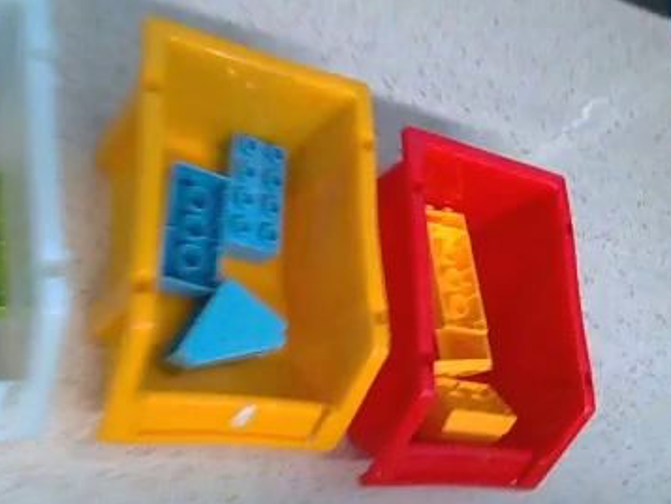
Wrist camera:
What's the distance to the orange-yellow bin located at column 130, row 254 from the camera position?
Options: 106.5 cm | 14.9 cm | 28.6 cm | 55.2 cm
28.6 cm
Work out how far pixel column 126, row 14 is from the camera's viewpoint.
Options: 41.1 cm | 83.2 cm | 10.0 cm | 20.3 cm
41.1 cm
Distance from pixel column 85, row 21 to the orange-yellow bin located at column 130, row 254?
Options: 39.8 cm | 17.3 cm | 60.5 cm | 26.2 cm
17.3 cm
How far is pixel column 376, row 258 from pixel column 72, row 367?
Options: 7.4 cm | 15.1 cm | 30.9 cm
15.1 cm
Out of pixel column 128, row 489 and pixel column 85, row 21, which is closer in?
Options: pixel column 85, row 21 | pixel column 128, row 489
pixel column 128, row 489
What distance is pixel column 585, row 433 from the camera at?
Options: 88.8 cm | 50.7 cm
50.7 cm
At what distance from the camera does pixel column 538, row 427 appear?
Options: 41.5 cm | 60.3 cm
41.5 cm
